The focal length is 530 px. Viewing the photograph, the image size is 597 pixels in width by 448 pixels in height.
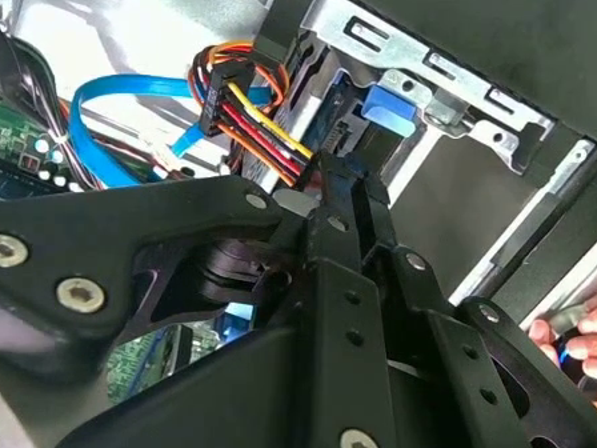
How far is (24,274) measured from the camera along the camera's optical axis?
0.225 feet

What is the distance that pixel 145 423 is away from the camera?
0.063 meters

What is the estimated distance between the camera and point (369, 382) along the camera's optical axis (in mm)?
75

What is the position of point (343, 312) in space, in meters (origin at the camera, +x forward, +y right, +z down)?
(0.087, 0.007, 0.014)

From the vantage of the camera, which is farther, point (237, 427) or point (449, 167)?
point (449, 167)

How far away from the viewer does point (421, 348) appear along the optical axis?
0.325 ft

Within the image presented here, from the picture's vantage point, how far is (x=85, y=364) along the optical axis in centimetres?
6.9

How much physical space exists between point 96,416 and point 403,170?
137 mm

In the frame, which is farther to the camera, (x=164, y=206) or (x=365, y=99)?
(x=365, y=99)

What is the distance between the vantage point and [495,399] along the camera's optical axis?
84 mm

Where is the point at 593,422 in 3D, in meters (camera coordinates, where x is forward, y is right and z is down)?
(0.093, 0.053, 0.035)

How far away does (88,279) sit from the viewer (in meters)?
0.073

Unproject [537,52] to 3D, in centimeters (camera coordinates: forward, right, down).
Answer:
(14.2, 6.5, -4.7)

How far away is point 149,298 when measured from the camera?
9.6cm

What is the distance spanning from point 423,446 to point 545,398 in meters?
0.036

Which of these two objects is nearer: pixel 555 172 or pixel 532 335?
pixel 555 172

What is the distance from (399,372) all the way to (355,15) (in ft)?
0.308

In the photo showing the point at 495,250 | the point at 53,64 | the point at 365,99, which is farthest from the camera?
the point at 53,64

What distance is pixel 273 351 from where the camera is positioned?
0.270 feet

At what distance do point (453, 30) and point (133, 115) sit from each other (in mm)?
235

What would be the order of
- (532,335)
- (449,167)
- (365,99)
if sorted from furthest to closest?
(532,335), (449,167), (365,99)
